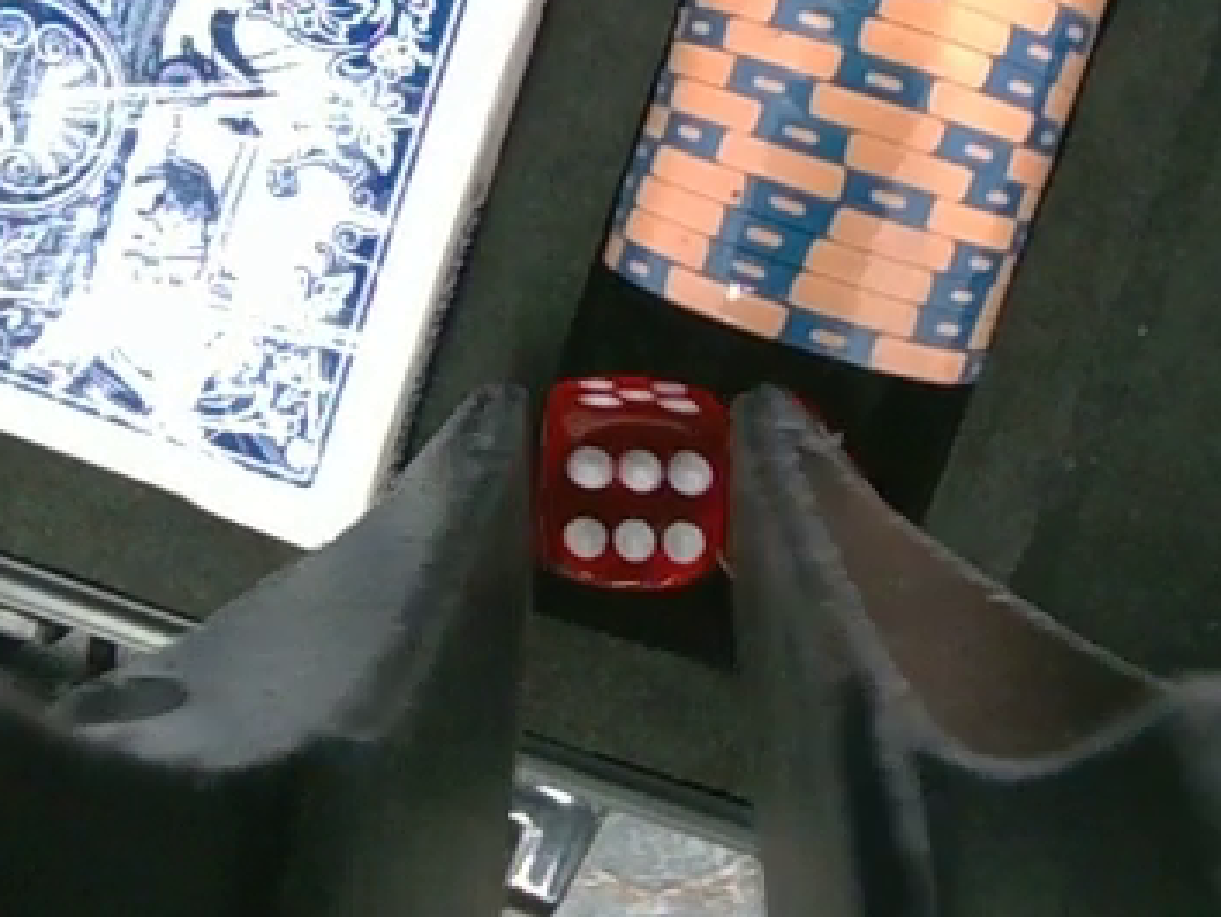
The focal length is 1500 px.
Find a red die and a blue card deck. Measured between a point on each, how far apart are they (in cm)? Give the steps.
Red die: at (627, 506), depth ≈ 15.4 cm
Blue card deck: at (46, 74), depth ≈ 14.6 cm
Offset in the image plane ≈ 7.2 cm
Depth offset = 15.4 - 14.6 = 0.8 cm
Distance = √(offset in the image plane² + depth offset²) = √(7.2² + 0.8²) = 7.2 cm
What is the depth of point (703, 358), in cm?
15.9
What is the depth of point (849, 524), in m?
0.105
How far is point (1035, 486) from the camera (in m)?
0.152
